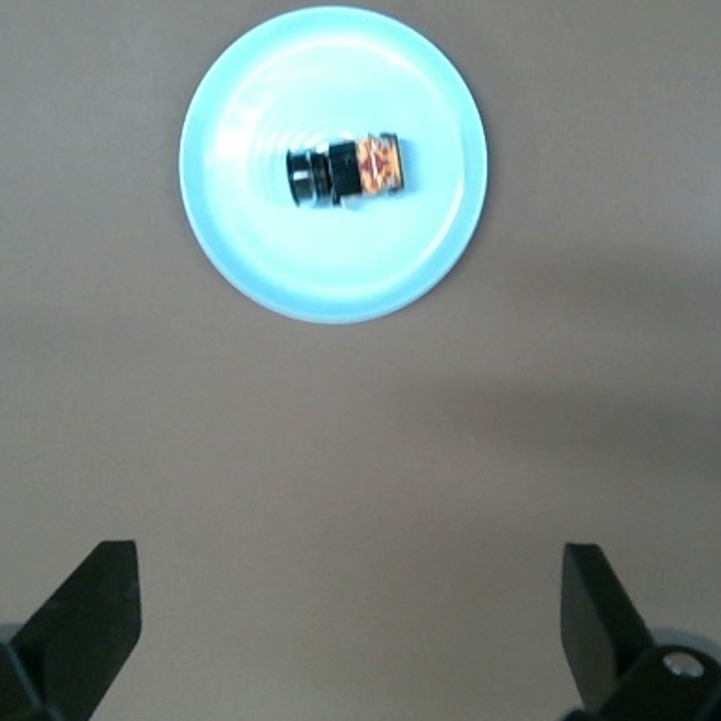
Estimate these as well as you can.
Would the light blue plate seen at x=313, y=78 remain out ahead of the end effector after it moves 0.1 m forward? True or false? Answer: True.
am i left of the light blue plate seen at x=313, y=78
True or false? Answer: False.
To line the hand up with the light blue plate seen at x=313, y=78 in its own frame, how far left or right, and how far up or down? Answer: 0.040 m to the left; 0.178 m up.
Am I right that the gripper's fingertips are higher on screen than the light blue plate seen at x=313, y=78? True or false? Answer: False.
